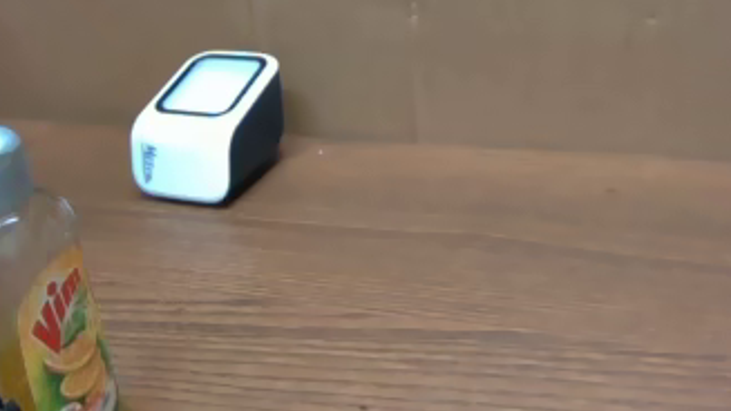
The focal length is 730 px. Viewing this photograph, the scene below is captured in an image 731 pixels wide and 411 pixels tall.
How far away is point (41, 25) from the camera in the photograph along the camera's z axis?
73.8 centimetres

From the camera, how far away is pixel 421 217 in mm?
531

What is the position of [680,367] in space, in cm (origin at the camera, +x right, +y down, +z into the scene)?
(16.3, 8.3, 37.1)

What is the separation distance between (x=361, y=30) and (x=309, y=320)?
0.296 meters

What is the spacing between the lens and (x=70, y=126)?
0.755 metres

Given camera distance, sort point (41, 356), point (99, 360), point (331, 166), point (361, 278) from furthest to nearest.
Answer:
point (331, 166), point (361, 278), point (99, 360), point (41, 356)

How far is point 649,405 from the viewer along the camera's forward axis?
1.146ft

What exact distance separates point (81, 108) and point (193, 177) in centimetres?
27.9

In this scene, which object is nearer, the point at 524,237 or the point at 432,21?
the point at 524,237

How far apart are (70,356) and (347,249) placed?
22.6 cm

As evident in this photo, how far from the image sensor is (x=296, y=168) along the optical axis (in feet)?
2.046

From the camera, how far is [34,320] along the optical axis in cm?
28.9

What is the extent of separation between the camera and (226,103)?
1.860 feet

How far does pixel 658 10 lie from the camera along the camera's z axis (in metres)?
0.542

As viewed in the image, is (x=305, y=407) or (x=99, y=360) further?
(x=305, y=407)

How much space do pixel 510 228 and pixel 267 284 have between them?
0.566 ft

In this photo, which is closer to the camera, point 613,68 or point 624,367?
point 624,367

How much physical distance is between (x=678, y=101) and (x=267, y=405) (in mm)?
404

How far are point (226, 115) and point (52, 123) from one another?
12.06 inches

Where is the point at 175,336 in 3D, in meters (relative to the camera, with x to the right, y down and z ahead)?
(-0.109, 0.075, 0.428)

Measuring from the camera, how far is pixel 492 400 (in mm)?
361

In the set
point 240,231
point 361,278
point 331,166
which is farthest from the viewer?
point 331,166

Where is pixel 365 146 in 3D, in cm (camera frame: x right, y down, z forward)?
(0.1, -5.4, 65.3)
